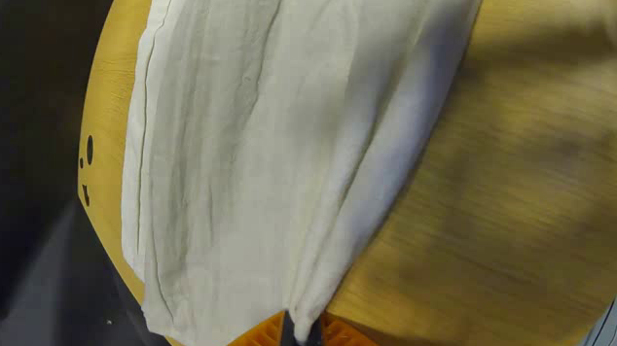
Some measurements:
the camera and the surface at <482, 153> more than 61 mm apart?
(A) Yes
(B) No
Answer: (A) Yes
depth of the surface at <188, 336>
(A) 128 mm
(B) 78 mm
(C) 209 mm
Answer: (C) 209 mm
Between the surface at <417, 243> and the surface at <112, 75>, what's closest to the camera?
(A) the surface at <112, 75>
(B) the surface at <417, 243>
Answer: (B) the surface at <417, 243>
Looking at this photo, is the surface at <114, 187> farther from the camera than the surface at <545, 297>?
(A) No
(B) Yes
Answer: (B) Yes
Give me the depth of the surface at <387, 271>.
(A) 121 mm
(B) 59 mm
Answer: (A) 121 mm
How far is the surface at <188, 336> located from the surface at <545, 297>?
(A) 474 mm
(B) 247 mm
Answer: (B) 247 mm
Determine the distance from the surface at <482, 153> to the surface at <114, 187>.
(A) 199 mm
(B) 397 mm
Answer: (B) 397 mm
